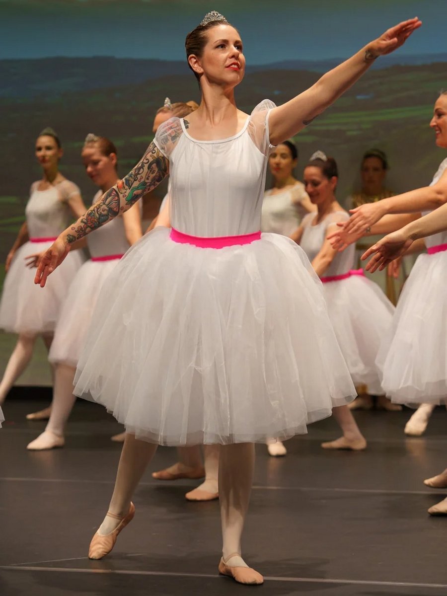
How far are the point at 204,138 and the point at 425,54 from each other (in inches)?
271

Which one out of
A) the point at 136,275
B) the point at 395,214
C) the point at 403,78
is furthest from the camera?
the point at 403,78

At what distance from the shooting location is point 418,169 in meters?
12.0

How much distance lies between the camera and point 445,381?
6.57 m

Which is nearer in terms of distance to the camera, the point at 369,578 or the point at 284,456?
the point at 369,578

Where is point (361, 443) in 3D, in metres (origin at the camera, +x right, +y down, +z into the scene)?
(0.66, 0.70, 8.97)

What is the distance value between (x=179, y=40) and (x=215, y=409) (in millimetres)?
7880

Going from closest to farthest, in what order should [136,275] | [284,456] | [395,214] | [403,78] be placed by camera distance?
[136,275] < [395,214] < [284,456] < [403,78]

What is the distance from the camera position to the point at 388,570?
5.25 metres

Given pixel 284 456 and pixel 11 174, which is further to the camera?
pixel 11 174

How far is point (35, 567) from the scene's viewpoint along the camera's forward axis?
5.36m

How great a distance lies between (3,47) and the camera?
12.7m

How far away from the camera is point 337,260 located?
9.50 metres

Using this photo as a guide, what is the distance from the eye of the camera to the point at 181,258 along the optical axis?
5.15 meters

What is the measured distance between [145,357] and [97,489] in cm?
240

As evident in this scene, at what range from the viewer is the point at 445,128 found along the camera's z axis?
7.17 meters

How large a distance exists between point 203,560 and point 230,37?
1.52 metres

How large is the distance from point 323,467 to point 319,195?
69.2 inches

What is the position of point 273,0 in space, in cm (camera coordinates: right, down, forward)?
(33, -195, 1221)

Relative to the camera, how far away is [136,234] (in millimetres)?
8836

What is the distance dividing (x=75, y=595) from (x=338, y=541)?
125 cm

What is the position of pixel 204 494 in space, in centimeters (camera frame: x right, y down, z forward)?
(-7, 75, 707)

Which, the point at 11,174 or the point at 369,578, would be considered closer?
the point at 369,578
